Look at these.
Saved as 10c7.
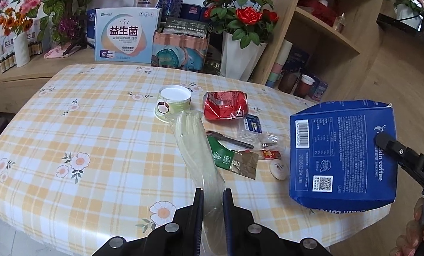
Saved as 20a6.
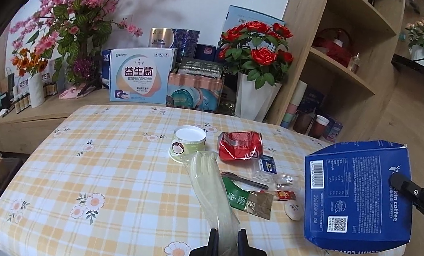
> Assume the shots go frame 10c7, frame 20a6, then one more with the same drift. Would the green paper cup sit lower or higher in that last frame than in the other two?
Lower.
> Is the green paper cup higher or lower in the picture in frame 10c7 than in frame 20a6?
Higher.
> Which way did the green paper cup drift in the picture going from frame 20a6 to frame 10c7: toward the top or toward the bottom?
Toward the top.
